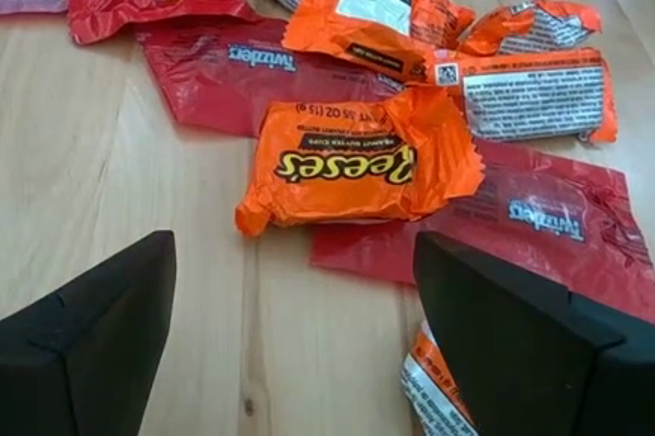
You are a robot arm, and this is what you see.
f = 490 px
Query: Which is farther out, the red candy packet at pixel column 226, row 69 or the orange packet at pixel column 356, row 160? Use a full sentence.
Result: Between the red candy packet at pixel column 226, row 69 and the orange packet at pixel column 356, row 160, the more distant from the lens is the red candy packet.
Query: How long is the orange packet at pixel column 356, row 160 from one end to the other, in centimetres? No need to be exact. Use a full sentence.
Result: The estimate for the length of the orange packet at pixel column 356, row 160 is 6 centimetres.
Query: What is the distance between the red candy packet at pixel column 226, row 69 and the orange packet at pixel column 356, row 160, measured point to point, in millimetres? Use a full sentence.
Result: distance from the red candy packet at pixel column 226, row 69 to the orange packet at pixel column 356, row 160 is roughly 60 millimetres
